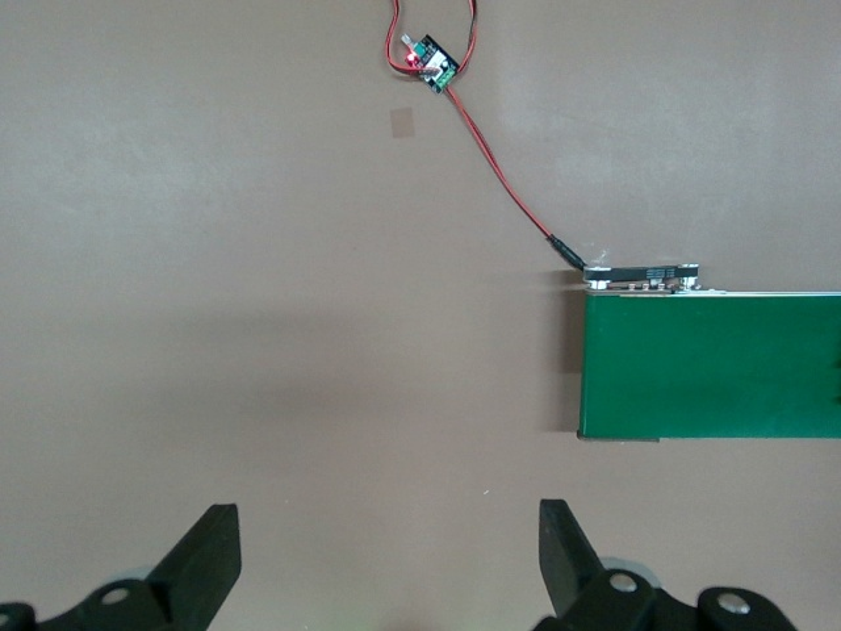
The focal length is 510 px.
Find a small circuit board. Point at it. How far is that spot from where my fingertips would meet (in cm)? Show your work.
Where the fingertips would meet: pixel (392, 514), depth ≈ 16.4 cm
Small circuit board: pixel (427, 55), depth ≈ 52.4 cm
Ahead = object depth - fingertip depth = 52.4 - 16.4 = 36.0 cm
Right of the fingertips ≈ 1.4 cm
Down from the fingertips ≈ -33.7 cm
Distance = sqrt(ahead^2 + right^2 + down^2) = sqrt(36.0^2 + 1.4^2 + (-33.7)^2) = 49.3 cm
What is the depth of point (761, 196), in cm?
54.0
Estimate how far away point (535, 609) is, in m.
0.650
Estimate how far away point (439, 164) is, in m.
0.552
